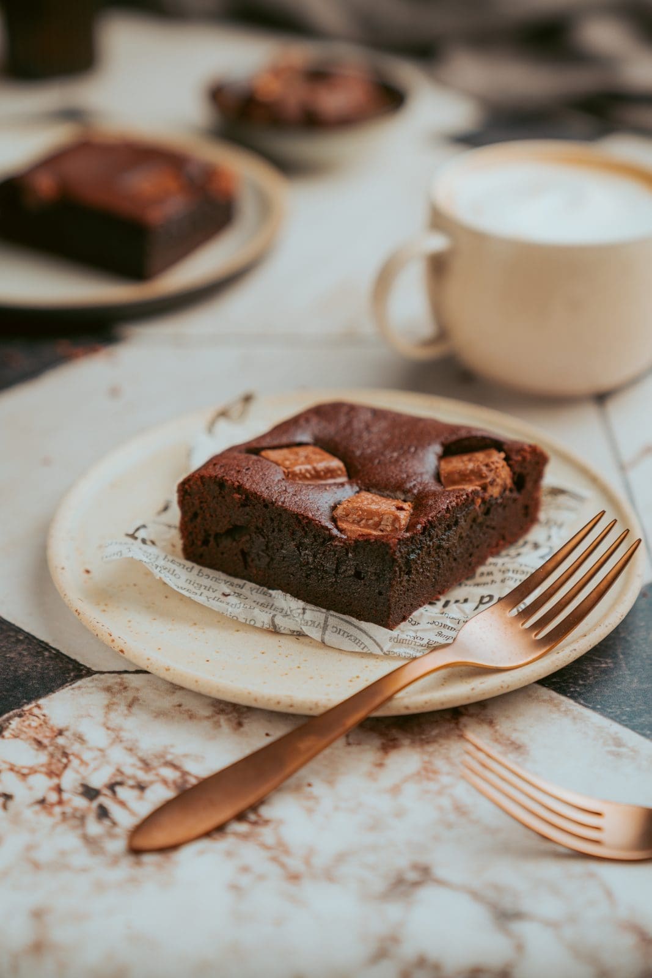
The rose gold fork at 469,648 or pixel 0,478, which one's closer? Reply in plain English. -> The rose gold fork at 469,648, by the look of it.
Does the gap between the lens and the speckled ceramic plate at 253,650 exceed 29 inches? Yes or no? -> no
Please report the distance between the lens and pixel 30,758. Reply in plain English. -> Somewhere near 16.2 inches.
Tell me how far into the scene pixel 200,550 sits, measured from the camera. Reply in plain English. -> Estimated at 18.5 inches.
Pixel 259,798 — depth? Reply in plain English. -> About 15.3 inches from the camera.
How far is it from the rose gold fork at 469,648 over to the speckled ceramic plate at 253,650? Reply in plain English. -> Estimated: 2.5 inches.
Q: distance between pixel 200,550 and pixel 0,478? Reply in plain English. -> I'd say 3.8 inches.
